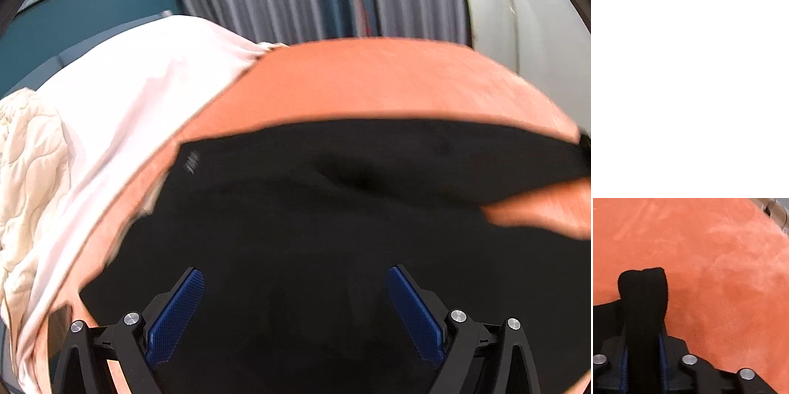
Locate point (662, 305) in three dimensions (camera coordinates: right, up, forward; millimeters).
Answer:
(-18, -6, 115)

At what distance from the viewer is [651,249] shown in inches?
6.27

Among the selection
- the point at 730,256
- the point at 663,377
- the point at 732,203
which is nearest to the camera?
the point at 663,377

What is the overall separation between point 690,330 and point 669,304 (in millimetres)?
24

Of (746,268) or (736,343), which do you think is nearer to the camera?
(736,343)

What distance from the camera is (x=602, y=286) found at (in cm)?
13.3

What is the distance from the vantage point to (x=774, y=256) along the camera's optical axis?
0.546 ft

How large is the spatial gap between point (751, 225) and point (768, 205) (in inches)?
46.89

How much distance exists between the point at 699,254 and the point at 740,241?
0.048 meters

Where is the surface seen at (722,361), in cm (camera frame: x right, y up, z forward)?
(2.1, -4.0, 11.0)

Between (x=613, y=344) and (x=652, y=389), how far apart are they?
3.5cm

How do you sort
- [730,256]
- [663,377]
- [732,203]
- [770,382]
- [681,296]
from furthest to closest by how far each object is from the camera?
[732,203]
[730,256]
[681,296]
[770,382]
[663,377]

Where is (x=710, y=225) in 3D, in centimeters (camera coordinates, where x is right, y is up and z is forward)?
(2.2, 7.2, 18.6)

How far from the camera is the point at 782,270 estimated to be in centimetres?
15.7

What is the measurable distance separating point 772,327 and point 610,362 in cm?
10.7

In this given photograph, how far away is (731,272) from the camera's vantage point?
0.493 ft

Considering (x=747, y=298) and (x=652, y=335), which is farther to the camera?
(x=747, y=298)

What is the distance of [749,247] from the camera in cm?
17.0

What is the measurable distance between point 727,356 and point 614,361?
0.221 ft

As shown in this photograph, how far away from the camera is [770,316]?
0.130 metres

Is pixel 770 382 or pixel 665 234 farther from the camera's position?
pixel 665 234

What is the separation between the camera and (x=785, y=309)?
0.134 metres

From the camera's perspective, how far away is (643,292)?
0.383 feet
